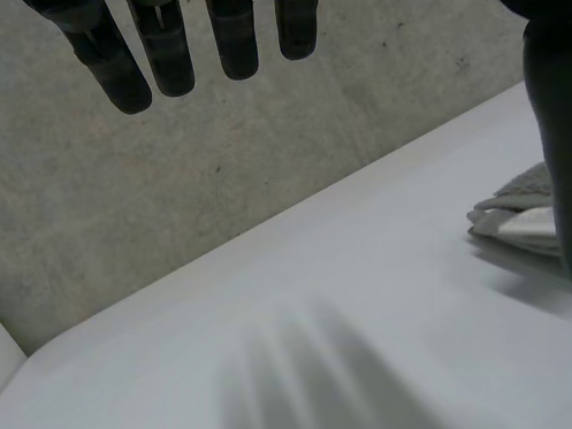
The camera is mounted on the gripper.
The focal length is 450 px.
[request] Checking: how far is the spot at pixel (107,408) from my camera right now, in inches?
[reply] 15.0 in
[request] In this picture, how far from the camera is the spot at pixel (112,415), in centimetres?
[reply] 36.7 cm
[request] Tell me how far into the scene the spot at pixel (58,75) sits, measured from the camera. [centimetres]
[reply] 60.1 cm
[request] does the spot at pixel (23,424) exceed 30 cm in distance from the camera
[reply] Yes
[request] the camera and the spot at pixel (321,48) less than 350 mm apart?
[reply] No
